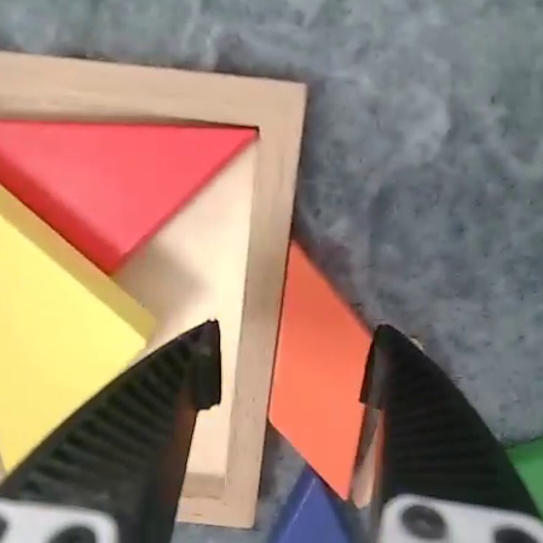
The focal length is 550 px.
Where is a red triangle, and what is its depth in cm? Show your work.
Position in the image: (97, 174)
Edges: (86, 256), (90, 123)
Apparent span = √((90 − 86)² + (256 − 123)²) = 133 px
Actual span ≈ 3.2 cm
Depth = focal length × actual span ÷ apparent span = 550 × 3.2 ÷ 133 = 13.2 cm
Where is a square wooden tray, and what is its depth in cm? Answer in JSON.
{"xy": [272, 192], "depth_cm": 13.0}
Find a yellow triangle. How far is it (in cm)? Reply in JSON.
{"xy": [12, 307], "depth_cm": 13.8}
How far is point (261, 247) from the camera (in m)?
0.134
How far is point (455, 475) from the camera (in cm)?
8.2
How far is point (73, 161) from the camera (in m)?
0.131
